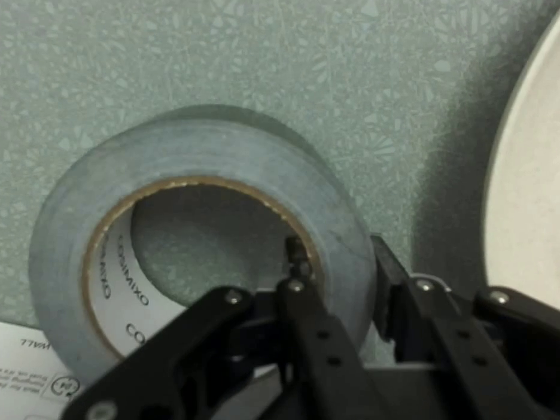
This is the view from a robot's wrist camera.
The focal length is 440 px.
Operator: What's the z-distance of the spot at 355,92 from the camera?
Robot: Approximately 18.1 cm
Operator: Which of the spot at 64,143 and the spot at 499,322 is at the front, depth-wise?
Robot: The spot at 499,322
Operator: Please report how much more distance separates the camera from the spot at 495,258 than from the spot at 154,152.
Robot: Approximately 4.1 cm
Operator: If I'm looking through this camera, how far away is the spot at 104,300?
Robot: Approximately 15.0 cm
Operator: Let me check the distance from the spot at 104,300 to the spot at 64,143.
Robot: Approximately 7.6 cm
